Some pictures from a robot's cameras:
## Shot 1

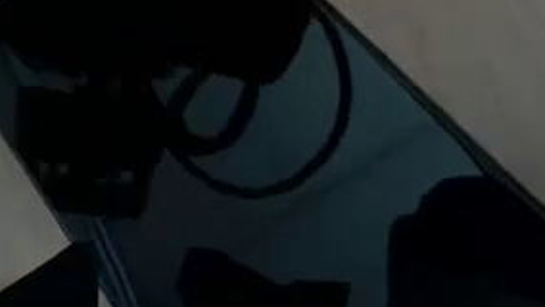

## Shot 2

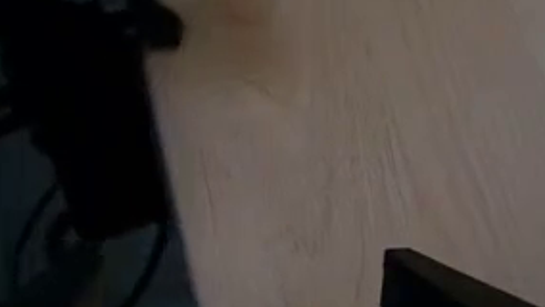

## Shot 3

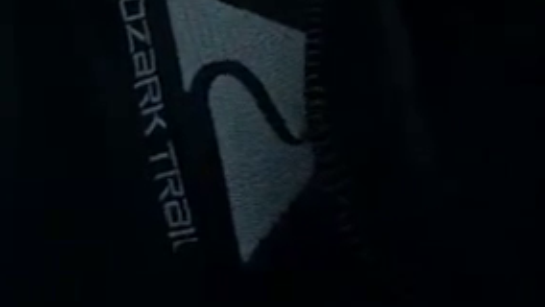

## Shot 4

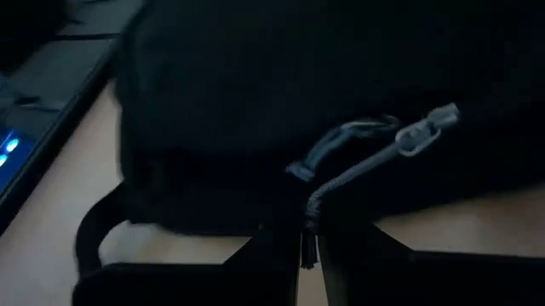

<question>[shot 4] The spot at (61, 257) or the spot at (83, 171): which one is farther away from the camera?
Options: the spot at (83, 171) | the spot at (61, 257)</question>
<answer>the spot at (83, 171)</answer>
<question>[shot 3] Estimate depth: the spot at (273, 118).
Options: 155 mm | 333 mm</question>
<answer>155 mm</answer>
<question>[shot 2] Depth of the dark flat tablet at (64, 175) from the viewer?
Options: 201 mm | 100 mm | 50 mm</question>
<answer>201 mm</answer>
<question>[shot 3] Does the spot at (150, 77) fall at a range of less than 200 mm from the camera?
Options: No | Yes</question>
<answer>Yes</answer>
